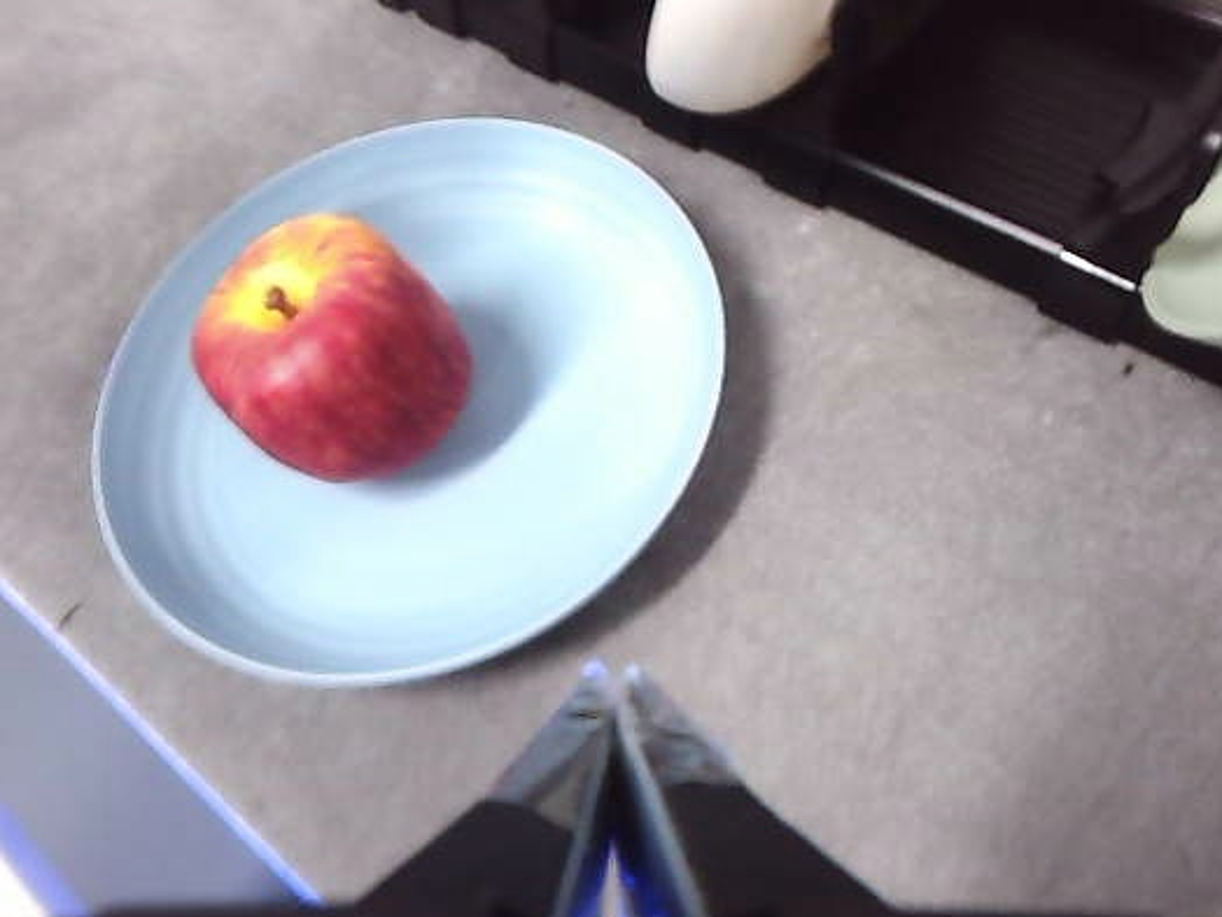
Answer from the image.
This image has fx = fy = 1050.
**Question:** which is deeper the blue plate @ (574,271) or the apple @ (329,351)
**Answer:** blue plate

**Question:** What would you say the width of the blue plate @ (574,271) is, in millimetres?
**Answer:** 196

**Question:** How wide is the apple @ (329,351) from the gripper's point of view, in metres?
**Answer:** 0.08

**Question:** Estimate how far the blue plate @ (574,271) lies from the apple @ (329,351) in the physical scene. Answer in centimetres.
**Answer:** 10

